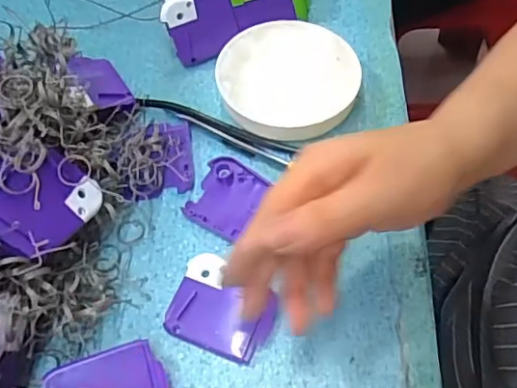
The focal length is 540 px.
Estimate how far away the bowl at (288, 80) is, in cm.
40.4
